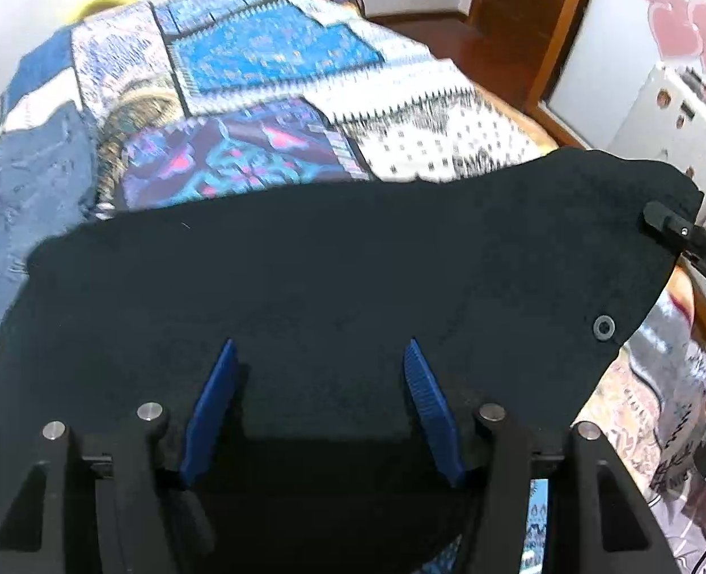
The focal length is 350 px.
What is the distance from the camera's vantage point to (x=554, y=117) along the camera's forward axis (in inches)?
45.73

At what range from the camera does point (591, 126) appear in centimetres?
103.5

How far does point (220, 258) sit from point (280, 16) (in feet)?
1.644

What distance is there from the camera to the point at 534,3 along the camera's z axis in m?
1.281

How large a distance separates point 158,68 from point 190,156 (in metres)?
0.327

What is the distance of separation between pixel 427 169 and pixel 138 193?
0.246 meters

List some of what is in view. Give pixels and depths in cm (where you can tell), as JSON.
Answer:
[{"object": "small round grey metal button", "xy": [604, 327]}, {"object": "patchwork cotton bedcover", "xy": [263, 43], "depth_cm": 39.5}]

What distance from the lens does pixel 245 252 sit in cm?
16.2

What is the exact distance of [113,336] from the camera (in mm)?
130

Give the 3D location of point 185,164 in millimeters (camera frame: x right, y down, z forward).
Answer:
(-130, -94, 237)

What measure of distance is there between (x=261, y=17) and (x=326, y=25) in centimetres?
11.7

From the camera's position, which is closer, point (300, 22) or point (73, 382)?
point (73, 382)

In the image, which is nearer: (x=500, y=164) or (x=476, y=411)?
(x=476, y=411)

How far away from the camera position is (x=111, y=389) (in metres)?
0.117

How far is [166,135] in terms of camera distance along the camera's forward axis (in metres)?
0.246

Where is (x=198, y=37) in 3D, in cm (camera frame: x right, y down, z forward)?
(-24.6, -40.6, 42.1)

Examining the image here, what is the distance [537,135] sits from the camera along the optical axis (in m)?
0.378

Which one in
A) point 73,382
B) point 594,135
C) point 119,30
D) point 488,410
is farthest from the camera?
point 594,135
